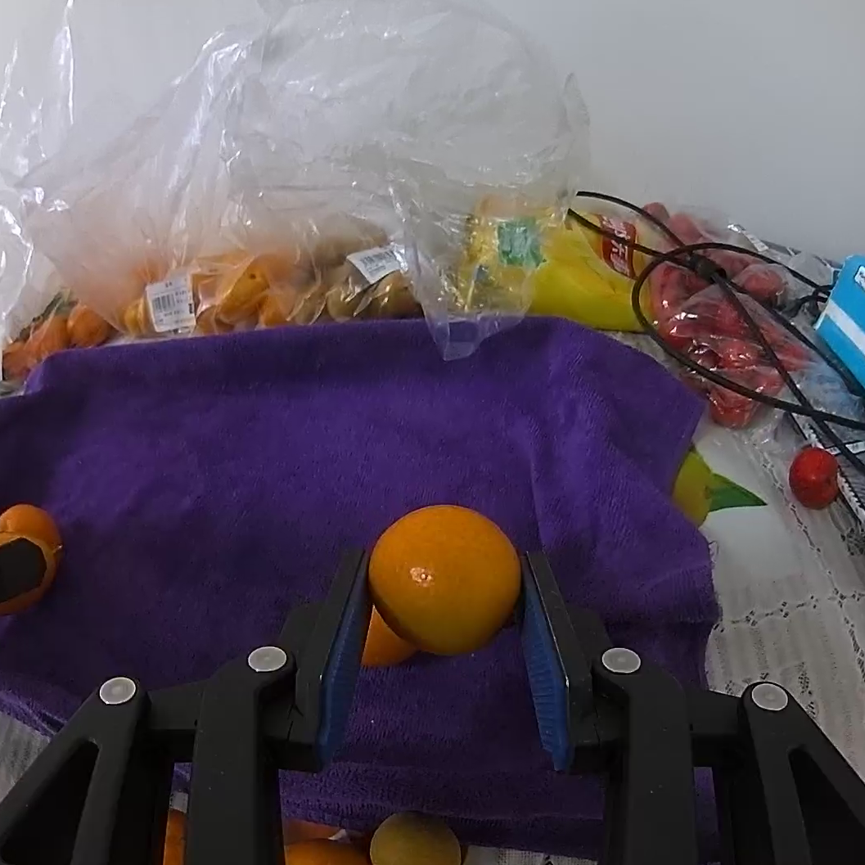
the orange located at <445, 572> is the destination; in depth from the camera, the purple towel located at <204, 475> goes closer
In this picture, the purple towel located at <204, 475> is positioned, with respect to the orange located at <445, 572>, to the left.
